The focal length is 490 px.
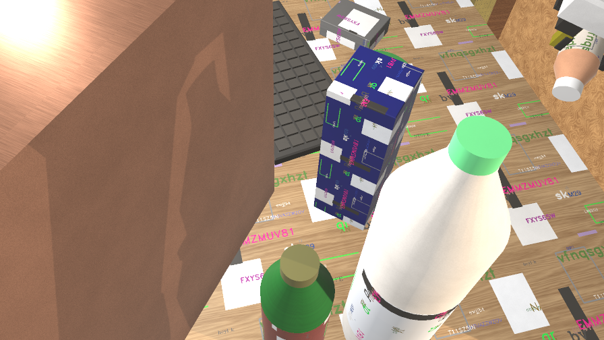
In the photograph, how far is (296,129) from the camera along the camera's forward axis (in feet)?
2.128

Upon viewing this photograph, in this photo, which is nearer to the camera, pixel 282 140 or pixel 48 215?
pixel 48 215

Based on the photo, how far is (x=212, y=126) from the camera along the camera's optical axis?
37.2cm

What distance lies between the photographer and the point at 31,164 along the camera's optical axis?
0.214 metres

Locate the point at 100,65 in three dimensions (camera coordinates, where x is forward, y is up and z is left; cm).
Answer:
(23.7, 5.0, 9.7)

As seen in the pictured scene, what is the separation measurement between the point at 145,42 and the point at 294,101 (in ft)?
1.400

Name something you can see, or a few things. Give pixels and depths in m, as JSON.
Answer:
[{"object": "box", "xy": [354, 25], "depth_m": 0.758}, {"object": "bottle", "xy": [431, 237], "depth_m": 0.299}]

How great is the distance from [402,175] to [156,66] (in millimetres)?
166

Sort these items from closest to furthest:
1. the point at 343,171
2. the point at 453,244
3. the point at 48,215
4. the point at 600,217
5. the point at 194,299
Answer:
1. the point at 48,215
2. the point at 453,244
3. the point at 194,299
4. the point at 343,171
5. the point at 600,217

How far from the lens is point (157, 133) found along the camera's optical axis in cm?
30.2

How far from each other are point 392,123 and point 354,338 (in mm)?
213

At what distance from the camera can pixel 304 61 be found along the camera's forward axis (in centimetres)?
72.4

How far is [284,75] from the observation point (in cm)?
70.5

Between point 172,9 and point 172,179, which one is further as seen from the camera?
point 172,179

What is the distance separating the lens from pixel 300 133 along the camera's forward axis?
648mm

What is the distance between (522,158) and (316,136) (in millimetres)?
276

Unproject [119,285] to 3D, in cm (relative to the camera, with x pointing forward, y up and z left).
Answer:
(33.1, -7.7, 12.2)

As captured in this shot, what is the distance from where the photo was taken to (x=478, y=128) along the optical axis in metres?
0.271
